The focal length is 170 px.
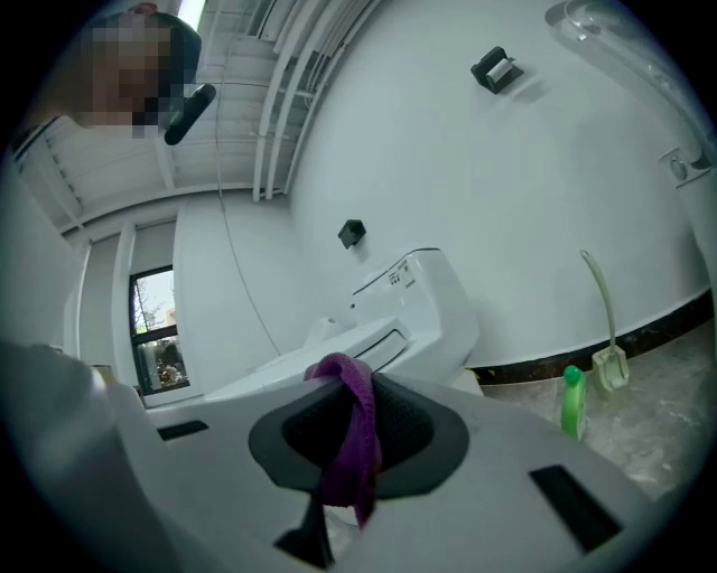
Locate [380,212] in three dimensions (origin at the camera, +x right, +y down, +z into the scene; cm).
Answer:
(11.7, -43.8, 95.1)

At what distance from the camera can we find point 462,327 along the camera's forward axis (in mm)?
399

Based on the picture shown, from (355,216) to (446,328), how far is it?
995 millimetres

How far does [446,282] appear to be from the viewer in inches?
17.55

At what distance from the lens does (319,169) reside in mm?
1426

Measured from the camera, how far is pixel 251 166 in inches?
72.34

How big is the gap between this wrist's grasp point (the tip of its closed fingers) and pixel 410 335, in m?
0.310

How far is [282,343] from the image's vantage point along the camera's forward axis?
1.632 metres

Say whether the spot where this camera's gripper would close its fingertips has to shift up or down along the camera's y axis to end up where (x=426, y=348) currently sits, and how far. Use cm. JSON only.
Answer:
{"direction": "down", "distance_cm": 7.4}

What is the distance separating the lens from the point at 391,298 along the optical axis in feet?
1.795

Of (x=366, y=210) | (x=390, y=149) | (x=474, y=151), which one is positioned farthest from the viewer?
(x=366, y=210)

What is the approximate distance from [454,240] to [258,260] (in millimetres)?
1981

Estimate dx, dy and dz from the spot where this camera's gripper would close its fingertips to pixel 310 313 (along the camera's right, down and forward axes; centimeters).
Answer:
(-55.6, 26.3, 177.3)

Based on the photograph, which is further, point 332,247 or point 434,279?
point 332,247

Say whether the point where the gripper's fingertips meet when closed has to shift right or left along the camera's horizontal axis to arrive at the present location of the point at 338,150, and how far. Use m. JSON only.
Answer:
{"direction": "left", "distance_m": 0.165}

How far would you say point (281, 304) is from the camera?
1.770 m

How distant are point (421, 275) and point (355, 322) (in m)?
1.030

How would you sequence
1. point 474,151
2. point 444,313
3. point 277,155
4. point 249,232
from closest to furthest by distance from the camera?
1. point 444,313
2. point 474,151
3. point 277,155
4. point 249,232

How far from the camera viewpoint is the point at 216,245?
63.89 inches

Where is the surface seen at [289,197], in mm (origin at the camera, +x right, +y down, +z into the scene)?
(-1036, -1302, 2221)

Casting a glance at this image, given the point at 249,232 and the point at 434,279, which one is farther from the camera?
the point at 249,232

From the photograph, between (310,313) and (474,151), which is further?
(310,313)

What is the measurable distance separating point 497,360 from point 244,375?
1.944 metres

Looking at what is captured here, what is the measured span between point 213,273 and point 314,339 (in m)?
1.396

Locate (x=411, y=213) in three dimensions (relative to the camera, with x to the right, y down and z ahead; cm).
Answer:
(25.4, -36.3, 78.7)

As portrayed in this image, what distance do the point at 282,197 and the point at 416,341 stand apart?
2.785m

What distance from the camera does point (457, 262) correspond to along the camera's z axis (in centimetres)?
65.8
